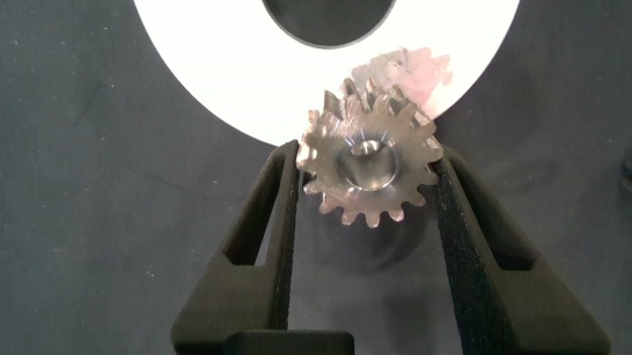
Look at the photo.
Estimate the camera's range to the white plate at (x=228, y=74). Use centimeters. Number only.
14.2
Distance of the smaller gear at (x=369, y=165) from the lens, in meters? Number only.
0.112
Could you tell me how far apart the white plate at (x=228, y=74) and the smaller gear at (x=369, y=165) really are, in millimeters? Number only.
68
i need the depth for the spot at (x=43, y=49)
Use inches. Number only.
5.7
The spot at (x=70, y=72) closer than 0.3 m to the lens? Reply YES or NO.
YES
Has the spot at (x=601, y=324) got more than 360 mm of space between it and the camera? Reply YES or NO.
NO
